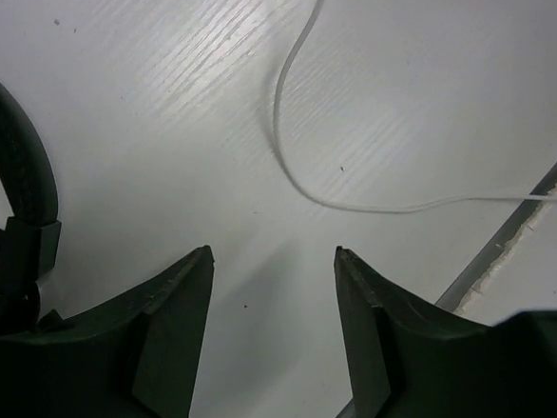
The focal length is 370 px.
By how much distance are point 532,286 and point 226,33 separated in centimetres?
25.0

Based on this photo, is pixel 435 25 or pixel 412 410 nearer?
pixel 412 410

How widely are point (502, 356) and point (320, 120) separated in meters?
0.163

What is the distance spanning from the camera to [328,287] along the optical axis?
0.685 ft

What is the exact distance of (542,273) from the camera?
24.8cm

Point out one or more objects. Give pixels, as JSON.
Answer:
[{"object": "black headphone band", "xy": [25, 175]}]

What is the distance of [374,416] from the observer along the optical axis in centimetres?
8.5

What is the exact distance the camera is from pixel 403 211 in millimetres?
214

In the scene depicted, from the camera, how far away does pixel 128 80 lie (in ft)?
0.533

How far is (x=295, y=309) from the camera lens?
0.205 metres

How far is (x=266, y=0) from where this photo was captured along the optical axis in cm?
17.3

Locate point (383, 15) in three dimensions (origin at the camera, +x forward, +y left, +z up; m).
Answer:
(0.190, -0.054, 0.100)

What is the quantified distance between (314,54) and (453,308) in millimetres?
178

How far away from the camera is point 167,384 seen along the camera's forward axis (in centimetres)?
9.7

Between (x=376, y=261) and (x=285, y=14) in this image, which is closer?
(x=285, y=14)

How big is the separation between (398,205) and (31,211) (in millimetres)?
175

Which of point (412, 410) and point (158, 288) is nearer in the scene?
point (412, 410)

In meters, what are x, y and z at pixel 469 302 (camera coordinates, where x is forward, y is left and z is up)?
(0.235, -0.123, -0.060)
